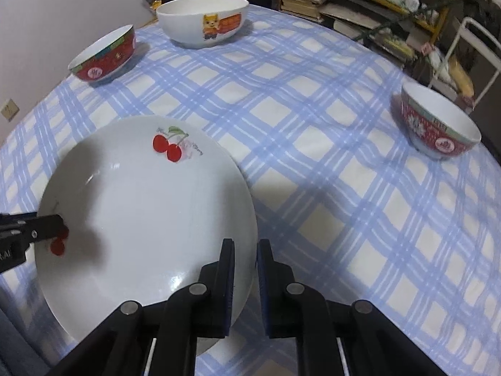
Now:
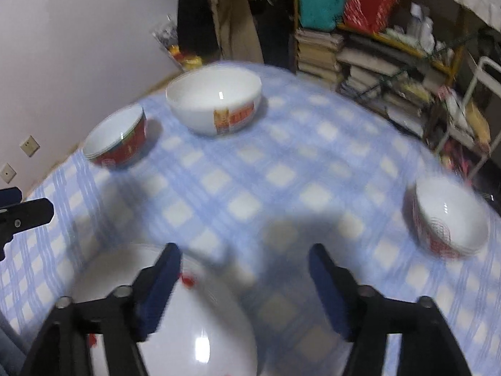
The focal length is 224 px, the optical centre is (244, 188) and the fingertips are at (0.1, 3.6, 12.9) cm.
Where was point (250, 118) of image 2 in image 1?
[235, 33]
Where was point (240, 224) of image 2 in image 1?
[229, 104]
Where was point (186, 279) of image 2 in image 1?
[171, 152]
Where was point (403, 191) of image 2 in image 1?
[389, 96]
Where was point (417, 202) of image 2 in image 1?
[406, 96]
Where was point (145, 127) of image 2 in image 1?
[134, 40]
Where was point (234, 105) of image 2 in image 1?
[222, 12]
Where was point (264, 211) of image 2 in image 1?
[253, 93]
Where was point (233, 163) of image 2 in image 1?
[220, 62]
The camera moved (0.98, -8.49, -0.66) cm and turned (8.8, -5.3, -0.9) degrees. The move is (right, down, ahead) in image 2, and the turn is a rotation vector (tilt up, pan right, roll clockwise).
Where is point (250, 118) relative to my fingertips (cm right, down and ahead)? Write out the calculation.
In image 1: (235, 33)
Lens distortion: too large to triangulate
Estimated depth ≈ 29.5 cm
Right of the camera ≈ 0.8 cm
Down from the camera ≈ -9.6 cm
Offset = (right, down, depth) - fingertips = (0.8, -9.6, 29.5) - (0.1, 3.6, 12.9) = (0.7, -13.2, 16.6) cm
Would the fingertips close on that exact spot? no
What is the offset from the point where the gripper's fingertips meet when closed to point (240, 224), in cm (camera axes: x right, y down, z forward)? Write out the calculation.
In image 1: (229, 104)
Lens distortion: small
Without the rotation = (229, 104) rotated by (-8.8, 5.3, 0.9) degrees = (251, 141)
Disparity in y = 141 - 224 = -83 px
Pixels from centre = 141 - 188 = -47 px
Depth = (focal length · move down - pixels from centre · move ahead) / disparity = (224 · (-8.49) - (-47) · (-0.66)) / (-83) = (-1901.76 - 31.02) / (-83) = -1932.78 / (-83) = 23.3 cm
Right of the camera = (x - centre x) · depth / focal length = (240 - 244) · 23.3 / 224 = -0.4 cm
Down from the camera = (y - centre y) · depth / focal length = (224 - 188) · 23.3 / 224 = 3.7 cm
Offset = (right, down, depth) - fingertips = (-0.4, 3.7, 23.3) - (0.1, 3.6, 12.9) = (-0.5, 0.1, 10.4) cm
Would the fingertips close on that exact spot? no
